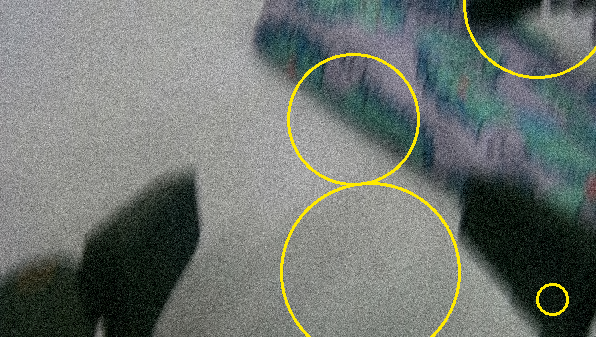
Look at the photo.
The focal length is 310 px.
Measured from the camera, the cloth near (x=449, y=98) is 0.151 m away.
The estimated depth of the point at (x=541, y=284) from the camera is 0.067 m.
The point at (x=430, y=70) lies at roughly 0.157 m from the camera.
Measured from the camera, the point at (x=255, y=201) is 0.132 m away.
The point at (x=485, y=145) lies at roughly 0.143 m from the camera.
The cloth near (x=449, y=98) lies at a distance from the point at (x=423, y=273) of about 0.085 m.
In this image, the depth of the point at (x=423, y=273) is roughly 0.128 m.
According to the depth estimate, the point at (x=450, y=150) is 0.150 m from the camera.
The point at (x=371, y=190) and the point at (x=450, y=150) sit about 0.044 m from each other.
